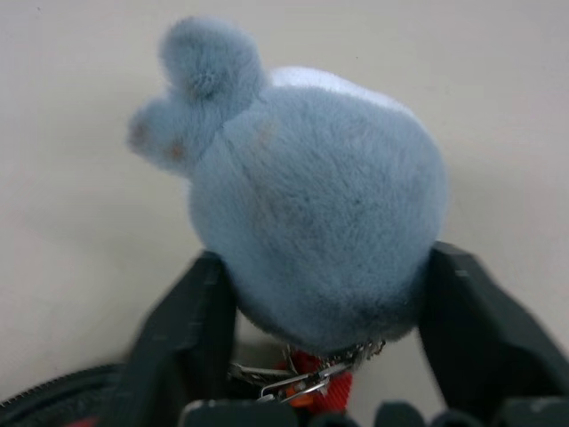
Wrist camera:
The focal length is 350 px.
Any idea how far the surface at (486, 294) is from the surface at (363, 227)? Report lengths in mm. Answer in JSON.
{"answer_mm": 27}
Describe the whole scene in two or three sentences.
Two dark gripper fingers hold a fuzzy, light blue-grey plush with a white patch above a plain pale surface. Below the plush are some metal clasps or chain links and a bit of red material. Part of a black item with what looks like a zipper edge shows at the lower left.
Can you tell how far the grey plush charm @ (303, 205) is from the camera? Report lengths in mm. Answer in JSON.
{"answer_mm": 72}
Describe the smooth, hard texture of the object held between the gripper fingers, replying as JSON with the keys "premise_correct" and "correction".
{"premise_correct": false, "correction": "The held object is not smooth and hard; it is soft, fuzzy plush."}
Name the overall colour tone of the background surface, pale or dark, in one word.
Pale
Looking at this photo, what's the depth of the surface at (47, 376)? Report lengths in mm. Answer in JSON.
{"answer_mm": 120}
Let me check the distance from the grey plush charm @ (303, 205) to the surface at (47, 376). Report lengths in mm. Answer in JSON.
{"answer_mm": 114}
